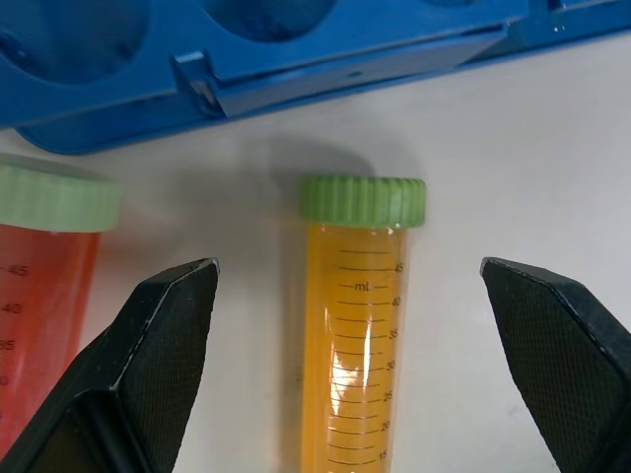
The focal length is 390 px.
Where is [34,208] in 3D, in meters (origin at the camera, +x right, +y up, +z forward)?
(-0.066, 0.008, 0.090)

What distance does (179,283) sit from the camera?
3.10 inches

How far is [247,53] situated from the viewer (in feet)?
0.249

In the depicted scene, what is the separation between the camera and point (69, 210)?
0.095m

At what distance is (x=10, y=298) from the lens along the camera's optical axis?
9.7 centimetres

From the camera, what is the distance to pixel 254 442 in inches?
5.07

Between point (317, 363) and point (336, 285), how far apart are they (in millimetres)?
25

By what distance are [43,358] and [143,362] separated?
5.8cm

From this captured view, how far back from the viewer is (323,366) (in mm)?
115

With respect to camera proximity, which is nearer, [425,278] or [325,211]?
[325,211]

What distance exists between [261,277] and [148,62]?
2.72 inches

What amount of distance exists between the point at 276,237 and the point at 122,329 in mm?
63

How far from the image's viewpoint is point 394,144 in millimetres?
122

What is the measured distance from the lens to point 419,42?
82 millimetres

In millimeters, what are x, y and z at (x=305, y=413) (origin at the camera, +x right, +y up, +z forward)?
(-3, -55, 122)

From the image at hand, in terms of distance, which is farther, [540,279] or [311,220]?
[311,220]

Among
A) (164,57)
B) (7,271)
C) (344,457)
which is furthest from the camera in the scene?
(344,457)

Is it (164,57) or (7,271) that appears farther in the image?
(7,271)

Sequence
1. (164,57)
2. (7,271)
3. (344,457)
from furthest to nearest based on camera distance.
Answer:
(344,457) → (7,271) → (164,57)

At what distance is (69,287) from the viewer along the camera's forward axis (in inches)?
4.09

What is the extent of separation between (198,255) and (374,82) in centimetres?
7.5

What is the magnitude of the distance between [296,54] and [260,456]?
0.123 metres

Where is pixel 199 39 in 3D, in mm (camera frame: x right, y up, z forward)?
(-22, 39, 74)
